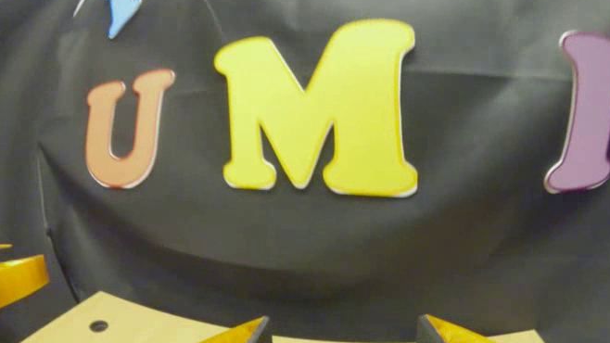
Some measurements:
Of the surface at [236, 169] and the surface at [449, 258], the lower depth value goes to the surface at [449, 258].
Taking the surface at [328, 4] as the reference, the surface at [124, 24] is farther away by 16.0 centimetres.
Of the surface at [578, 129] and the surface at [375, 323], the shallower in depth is the surface at [578, 129].
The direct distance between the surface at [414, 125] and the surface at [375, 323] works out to 42.4 centimetres.
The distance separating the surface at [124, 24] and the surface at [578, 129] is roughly 105.6 centimetres.
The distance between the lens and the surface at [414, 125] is 41.9 centimetres.
